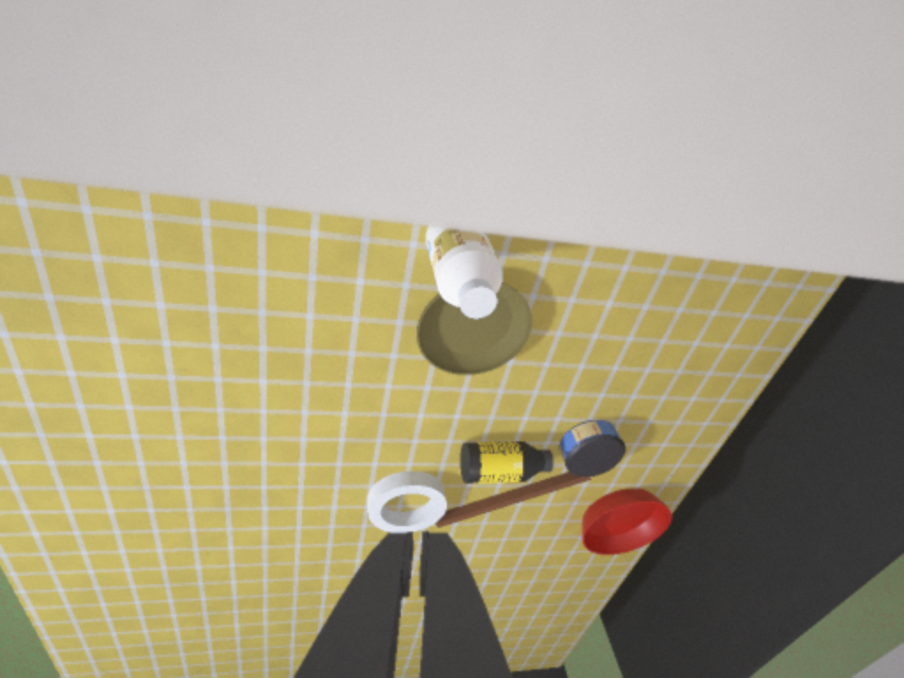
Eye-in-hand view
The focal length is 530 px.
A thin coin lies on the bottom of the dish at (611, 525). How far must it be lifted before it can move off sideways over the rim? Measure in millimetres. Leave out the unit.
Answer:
27
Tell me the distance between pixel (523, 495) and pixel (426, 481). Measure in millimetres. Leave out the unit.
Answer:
154
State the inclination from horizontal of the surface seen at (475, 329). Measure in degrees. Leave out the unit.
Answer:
0
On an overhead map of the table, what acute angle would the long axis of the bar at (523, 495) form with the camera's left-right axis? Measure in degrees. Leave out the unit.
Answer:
17
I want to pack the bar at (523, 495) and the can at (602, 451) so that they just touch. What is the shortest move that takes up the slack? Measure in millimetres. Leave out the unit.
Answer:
18
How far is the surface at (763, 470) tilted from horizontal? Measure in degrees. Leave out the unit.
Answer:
90
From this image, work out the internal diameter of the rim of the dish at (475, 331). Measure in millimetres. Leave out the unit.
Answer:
121
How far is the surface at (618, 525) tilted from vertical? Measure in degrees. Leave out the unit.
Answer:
89
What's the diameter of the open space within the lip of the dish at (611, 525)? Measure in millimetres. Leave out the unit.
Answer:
142
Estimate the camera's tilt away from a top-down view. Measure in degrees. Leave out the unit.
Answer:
39
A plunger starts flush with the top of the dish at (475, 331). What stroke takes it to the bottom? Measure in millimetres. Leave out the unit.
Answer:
16
